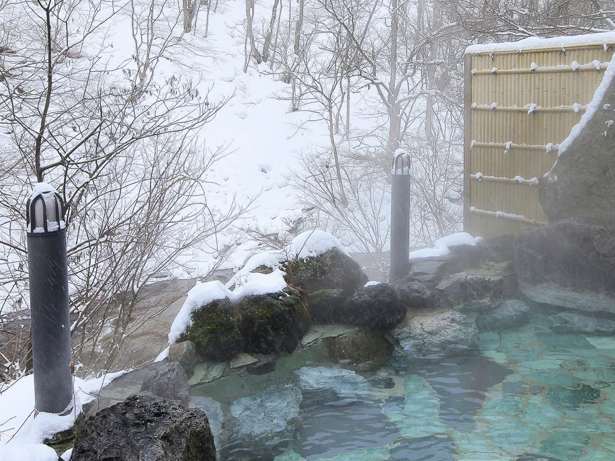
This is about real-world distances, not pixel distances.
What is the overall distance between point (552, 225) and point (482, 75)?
103 inches

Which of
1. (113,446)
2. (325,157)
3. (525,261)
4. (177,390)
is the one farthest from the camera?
(325,157)

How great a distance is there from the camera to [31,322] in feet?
10.4

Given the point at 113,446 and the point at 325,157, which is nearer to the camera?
the point at 113,446

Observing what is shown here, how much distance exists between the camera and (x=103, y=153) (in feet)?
15.8

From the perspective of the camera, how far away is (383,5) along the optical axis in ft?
56.9

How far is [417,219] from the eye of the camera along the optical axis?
13622 millimetres

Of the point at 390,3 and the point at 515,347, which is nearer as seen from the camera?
the point at 515,347

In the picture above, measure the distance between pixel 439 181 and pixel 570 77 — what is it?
21.4 ft

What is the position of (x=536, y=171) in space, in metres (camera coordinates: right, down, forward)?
(2.73, -0.70, 8.07)

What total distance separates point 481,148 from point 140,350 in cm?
504

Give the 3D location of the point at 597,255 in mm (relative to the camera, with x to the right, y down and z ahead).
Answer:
(2850, 243, 6581)

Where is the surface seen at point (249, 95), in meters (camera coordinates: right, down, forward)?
(-1.29, -3.09, 16.46)

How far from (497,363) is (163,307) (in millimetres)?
3185

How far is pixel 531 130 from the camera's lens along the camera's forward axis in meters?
8.09

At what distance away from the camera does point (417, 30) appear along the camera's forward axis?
14718mm

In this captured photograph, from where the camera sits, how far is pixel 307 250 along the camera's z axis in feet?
21.4

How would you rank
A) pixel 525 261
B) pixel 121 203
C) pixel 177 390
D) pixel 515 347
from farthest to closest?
pixel 121 203 > pixel 525 261 > pixel 515 347 > pixel 177 390

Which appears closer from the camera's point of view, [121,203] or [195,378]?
[195,378]

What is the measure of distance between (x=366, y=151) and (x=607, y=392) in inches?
421

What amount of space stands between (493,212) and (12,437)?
22.4 feet

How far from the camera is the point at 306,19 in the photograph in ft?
57.5

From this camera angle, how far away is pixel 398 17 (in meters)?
15.1
